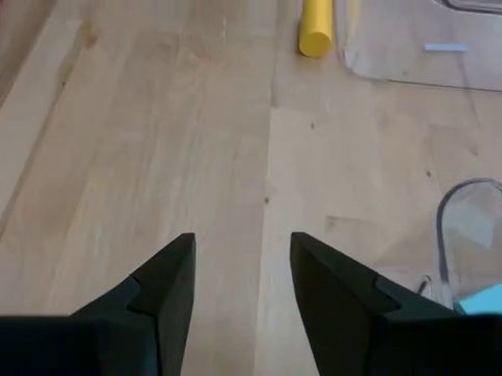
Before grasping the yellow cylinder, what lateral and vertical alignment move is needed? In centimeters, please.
The alignment correction needed for the yellow cylinder in the gripper frame is 8.8cm right and 8.9cm up.
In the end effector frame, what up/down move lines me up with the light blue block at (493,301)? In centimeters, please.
From the hand camera's perspective, the light blue block at (493,301) is offset from the gripper centerline by 8.3cm down.
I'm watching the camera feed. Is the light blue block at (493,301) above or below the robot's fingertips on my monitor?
In the shot, the light blue block at (493,301) is below the robot's fingertips.
